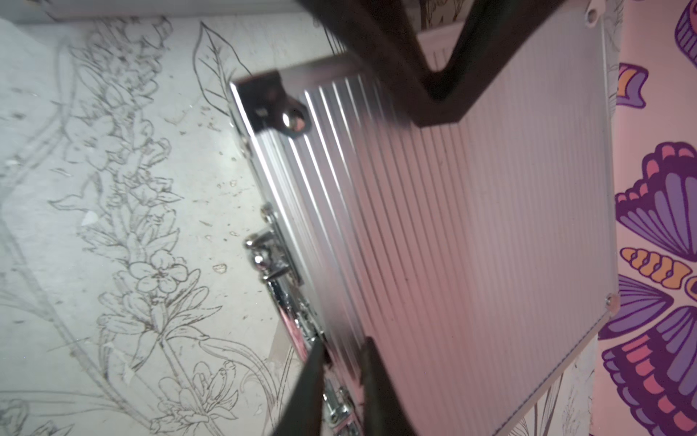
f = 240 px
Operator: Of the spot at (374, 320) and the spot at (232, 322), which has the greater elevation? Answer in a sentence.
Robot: It's the spot at (374, 320).
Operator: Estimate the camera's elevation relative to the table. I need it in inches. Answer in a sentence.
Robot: It's 5.7 inches up.
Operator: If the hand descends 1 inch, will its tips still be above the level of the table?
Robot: yes
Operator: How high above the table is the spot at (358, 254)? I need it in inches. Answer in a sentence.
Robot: Its height is 2.5 inches.
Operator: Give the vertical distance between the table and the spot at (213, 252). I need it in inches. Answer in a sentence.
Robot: It's 0.0 inches up.
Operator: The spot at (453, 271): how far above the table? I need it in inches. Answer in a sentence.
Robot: It's 2.5 inches up.
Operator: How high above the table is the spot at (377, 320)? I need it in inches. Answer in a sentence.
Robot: Its height is 2.5 inches.
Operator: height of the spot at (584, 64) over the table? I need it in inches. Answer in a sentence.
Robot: It's 2.5 inches up.
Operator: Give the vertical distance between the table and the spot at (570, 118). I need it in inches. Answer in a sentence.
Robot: It's 2.5 inches up.
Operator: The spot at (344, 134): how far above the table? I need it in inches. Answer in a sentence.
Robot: Its height is 2.5 inches.
